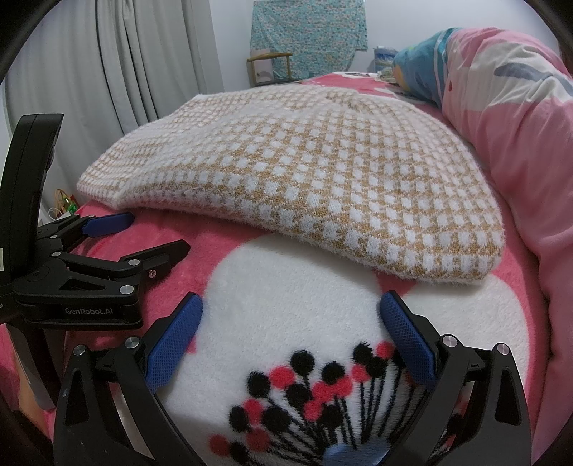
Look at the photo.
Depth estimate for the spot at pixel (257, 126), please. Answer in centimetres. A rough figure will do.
16

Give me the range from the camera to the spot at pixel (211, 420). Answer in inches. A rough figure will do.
3

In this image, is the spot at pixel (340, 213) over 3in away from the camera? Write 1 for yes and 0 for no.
1

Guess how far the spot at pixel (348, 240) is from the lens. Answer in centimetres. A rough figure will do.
12

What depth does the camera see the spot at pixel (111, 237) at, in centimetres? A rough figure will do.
16

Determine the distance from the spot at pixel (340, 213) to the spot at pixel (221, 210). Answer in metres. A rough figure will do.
0.08

